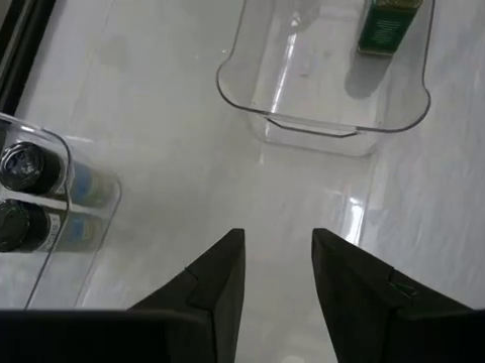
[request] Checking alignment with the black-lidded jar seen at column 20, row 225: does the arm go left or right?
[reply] Left
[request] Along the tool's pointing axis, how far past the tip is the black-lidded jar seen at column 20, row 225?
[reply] 5.5 inches
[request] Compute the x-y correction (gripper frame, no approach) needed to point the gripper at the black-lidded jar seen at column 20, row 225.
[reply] 7.8 inches left / 2.6 inches down
